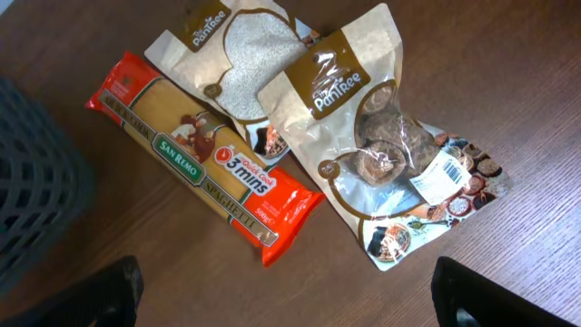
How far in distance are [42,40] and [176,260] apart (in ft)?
1.27

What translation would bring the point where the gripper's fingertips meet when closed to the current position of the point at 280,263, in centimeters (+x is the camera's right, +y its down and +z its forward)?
(-0.8, 7.8, 23.5)

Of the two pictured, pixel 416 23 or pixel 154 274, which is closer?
pixel 416 23

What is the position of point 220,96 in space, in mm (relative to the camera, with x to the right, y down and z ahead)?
(-80, -79, 349)

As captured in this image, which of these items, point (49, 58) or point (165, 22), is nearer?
point (165, 22)

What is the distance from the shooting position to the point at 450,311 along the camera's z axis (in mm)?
84

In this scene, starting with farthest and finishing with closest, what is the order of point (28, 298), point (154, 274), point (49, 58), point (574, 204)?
1. point (49, 58)
2. point (28, 298)
3. point (154, 274)
4. point (574, 204)

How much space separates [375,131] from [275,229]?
14.1cm

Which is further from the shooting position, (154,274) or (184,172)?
(154,274)

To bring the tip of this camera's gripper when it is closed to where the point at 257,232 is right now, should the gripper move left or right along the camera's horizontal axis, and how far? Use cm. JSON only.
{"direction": "left", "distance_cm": 3.2}

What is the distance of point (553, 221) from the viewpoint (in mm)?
285

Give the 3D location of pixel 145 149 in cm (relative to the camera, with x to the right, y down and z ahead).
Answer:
(-17.1, -1.7, 35.4)

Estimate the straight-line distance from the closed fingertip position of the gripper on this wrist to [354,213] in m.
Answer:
0.23

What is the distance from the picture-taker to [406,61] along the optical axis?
32.9 centimetres

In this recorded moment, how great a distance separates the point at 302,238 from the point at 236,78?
0.664 ft

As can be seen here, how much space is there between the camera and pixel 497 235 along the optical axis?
0.958ft

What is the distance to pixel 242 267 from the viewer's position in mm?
338

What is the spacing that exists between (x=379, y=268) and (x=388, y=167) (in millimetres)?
108

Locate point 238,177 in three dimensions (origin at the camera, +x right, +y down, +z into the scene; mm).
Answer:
(-53, 15, 315)

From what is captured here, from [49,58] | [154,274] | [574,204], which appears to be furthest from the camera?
[49,58]

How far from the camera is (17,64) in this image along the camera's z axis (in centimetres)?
43.8

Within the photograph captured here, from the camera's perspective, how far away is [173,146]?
1.094 ft

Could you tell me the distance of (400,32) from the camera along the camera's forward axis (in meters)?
0.33

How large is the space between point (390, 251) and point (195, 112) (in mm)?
264

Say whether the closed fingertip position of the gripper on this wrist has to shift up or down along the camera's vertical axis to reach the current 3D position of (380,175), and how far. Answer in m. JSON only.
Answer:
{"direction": "up", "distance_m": 0.022}

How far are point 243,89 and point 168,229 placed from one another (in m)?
0.19

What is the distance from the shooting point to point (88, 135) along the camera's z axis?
399mm
